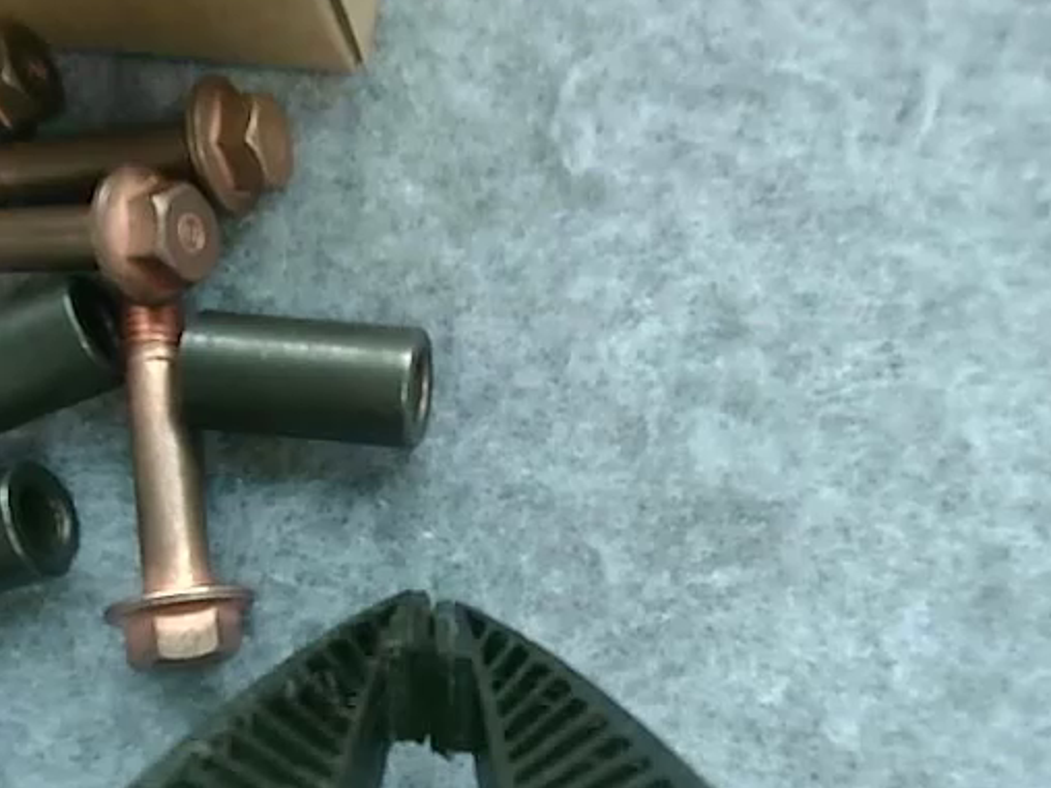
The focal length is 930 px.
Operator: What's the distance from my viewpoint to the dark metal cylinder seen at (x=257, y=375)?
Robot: Roughly 13.4 centimeters.
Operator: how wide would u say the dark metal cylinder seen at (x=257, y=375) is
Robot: That'd be about 1.7 centimeters.
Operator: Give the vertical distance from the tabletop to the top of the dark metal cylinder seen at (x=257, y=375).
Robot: Its top is 1.6 centimeters up.
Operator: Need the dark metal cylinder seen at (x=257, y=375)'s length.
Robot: Roughly 3.6 centimeters.
